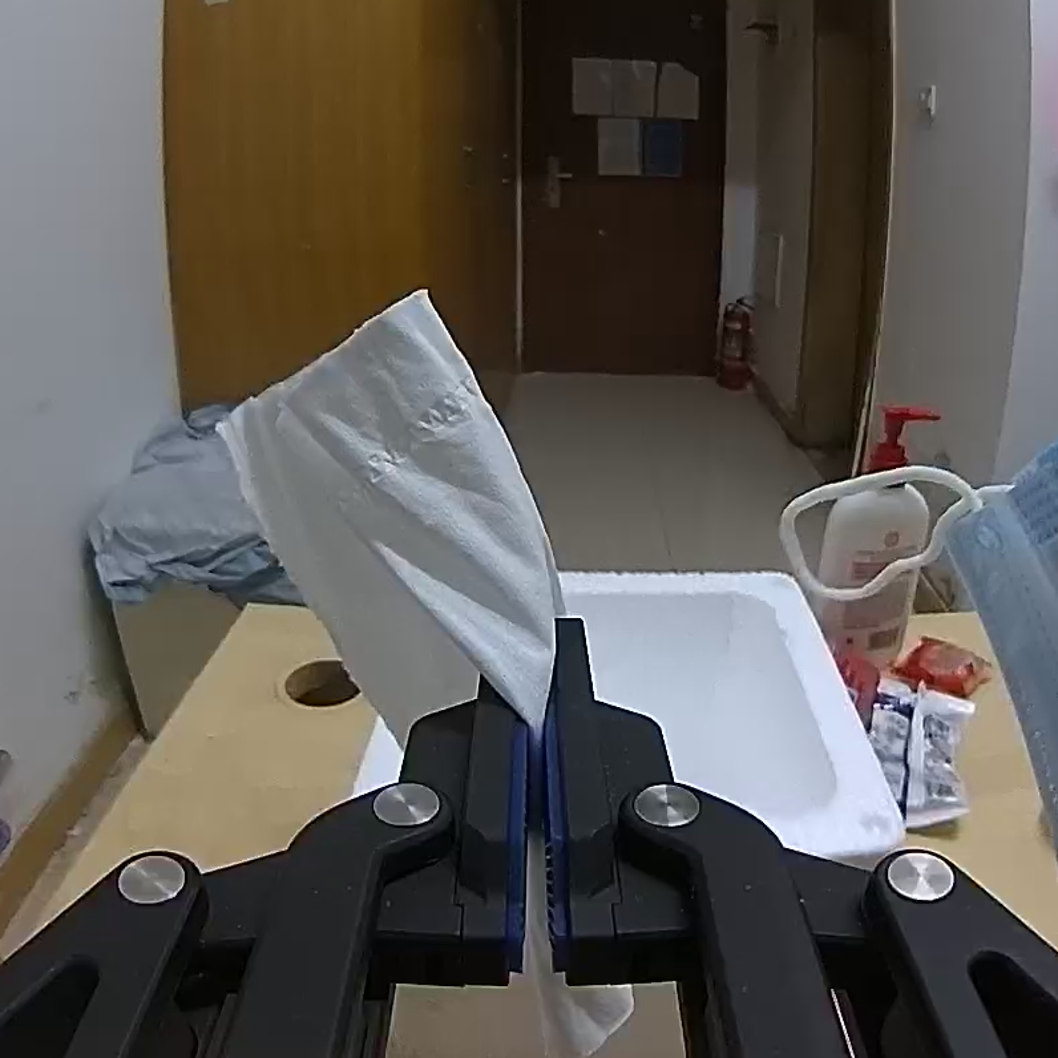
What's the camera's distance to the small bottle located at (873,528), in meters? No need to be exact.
0.52
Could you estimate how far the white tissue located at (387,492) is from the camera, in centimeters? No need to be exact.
11
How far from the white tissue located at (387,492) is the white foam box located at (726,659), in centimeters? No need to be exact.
30
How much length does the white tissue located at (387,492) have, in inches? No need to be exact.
2
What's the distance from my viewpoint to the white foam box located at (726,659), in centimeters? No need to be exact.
37
